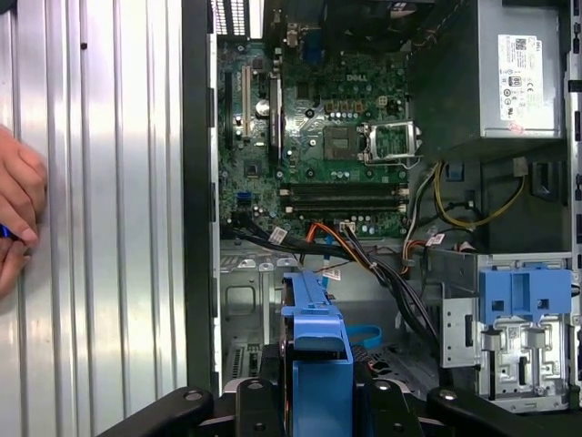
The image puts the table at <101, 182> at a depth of 446 mm.
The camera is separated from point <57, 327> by 439 mm.
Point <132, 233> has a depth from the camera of 448 mm.
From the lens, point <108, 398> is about 445 mm away.
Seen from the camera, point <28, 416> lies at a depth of 436 mm.
